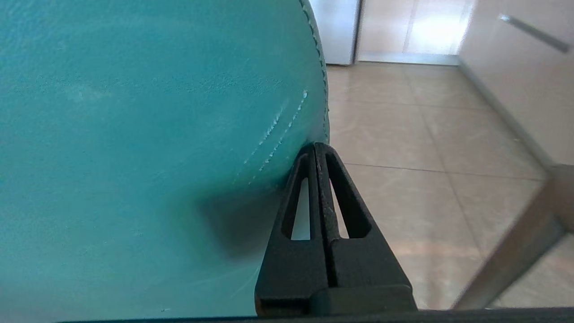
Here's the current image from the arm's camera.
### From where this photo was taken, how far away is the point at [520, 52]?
1510mm.

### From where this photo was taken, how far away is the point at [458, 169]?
1265mm.

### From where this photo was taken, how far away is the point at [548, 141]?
1236mm.

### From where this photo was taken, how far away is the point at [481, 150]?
1371mm.

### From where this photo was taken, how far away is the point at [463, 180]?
1214mm.

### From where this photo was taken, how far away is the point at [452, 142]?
1423mm.

